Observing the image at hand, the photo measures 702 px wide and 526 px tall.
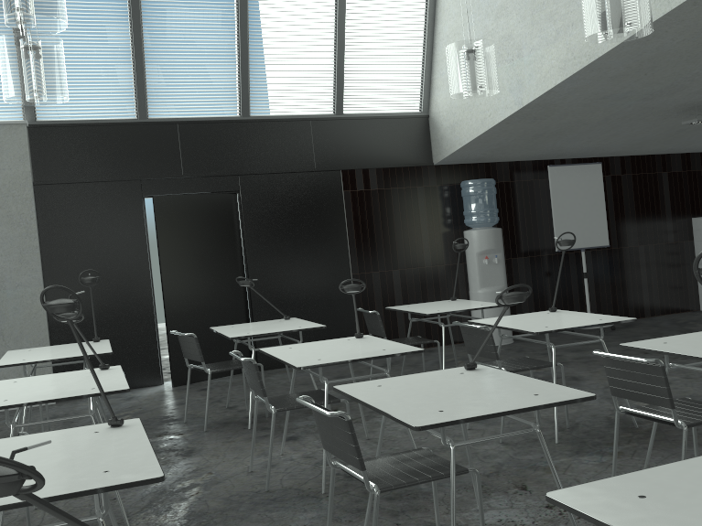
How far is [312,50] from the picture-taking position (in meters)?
8.21

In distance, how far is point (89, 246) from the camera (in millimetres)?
7700

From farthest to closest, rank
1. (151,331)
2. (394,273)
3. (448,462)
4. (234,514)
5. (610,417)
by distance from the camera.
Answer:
(394,273), (151,331), (610,417), (234,514), (448,462)

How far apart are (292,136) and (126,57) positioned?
176 cm

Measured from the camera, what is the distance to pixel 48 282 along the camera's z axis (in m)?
7.59

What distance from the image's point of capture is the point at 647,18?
165 inches

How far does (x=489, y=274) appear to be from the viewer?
8562mm

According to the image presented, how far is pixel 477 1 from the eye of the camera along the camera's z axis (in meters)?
7.59

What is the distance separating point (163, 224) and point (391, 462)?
5.09m

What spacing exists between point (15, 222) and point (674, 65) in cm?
575

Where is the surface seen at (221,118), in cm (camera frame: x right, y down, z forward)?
(-128, -144, 809)

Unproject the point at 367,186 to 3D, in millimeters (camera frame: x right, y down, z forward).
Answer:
(175, -814, 8569)

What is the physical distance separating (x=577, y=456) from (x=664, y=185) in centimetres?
640

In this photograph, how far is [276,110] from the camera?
8.30 metres

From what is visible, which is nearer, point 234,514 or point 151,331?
point 234,514

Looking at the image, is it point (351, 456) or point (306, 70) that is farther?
point (306, 70)

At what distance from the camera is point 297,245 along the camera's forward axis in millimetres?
8339

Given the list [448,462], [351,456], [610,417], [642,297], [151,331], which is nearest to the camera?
[351,456]

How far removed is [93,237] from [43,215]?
48cm

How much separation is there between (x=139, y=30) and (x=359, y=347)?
4447 mm

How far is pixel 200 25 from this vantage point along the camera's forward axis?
778 cm

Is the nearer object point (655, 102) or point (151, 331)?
point (655, 102)

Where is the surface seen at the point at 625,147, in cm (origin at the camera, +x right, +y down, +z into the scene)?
(316, -133, 919)
